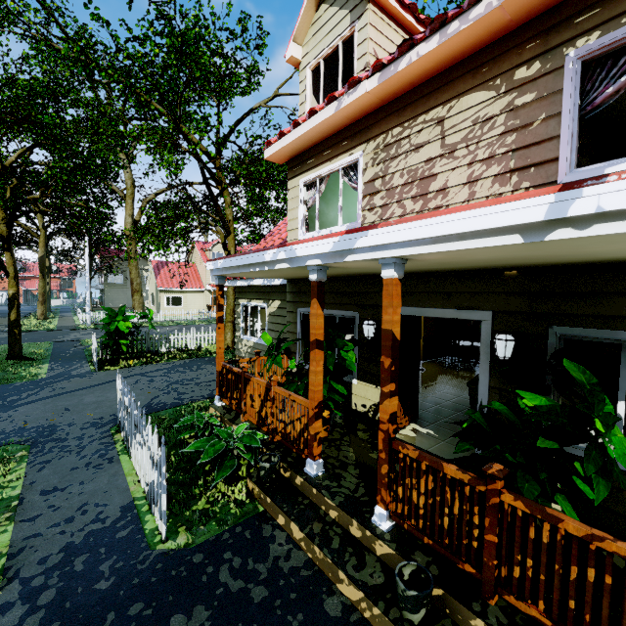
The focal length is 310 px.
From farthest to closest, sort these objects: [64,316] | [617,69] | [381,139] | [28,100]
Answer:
[64,316] → [28,100] → [381,139] → [617,69]

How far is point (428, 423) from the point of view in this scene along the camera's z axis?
6.00 meters

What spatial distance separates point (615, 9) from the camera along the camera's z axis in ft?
10.3

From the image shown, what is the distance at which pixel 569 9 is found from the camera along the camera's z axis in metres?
3.41

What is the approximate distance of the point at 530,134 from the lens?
3727mm

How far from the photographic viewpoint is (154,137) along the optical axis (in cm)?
1024

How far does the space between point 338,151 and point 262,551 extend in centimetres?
662

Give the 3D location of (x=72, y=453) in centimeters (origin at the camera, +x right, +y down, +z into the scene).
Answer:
(-430, 251, 560)

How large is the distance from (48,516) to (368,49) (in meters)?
8.74

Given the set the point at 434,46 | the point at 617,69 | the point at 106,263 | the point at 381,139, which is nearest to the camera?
the point at 617,69

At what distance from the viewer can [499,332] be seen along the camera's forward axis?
13.3 feet

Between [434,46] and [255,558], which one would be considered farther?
[434,46]

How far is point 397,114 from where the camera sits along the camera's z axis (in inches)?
204

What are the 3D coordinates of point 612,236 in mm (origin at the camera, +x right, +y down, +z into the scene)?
(1763, -452, 1841)

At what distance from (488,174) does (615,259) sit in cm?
184

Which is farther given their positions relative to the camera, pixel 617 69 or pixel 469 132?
pixel 469 132

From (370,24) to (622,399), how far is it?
6.89 metres

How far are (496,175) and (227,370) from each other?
5.65 metres

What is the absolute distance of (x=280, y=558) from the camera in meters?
3.38

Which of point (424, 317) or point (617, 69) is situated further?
point (424, 317)

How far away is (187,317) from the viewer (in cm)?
3372

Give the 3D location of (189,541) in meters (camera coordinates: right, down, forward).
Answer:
(-1.44, 2.66, 3.65)

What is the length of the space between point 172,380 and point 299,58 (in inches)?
370
